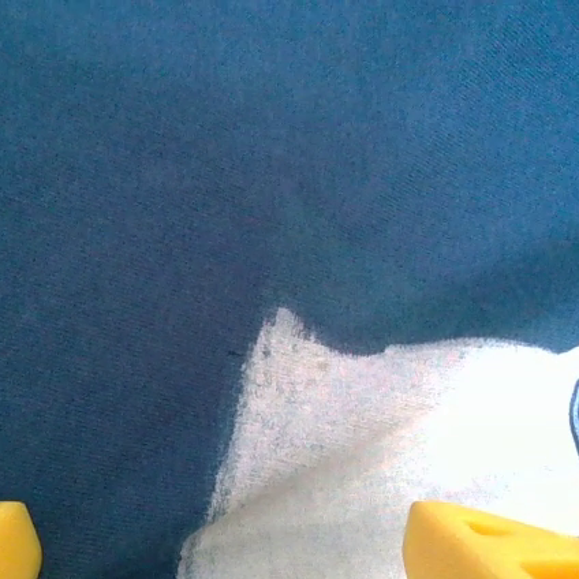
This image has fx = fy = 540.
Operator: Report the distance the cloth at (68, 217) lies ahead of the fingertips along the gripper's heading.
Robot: 2.4 centimetres.
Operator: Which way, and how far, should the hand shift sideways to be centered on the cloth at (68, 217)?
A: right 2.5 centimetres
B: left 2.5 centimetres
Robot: B
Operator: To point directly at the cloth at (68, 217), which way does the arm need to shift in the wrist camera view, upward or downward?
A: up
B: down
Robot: A
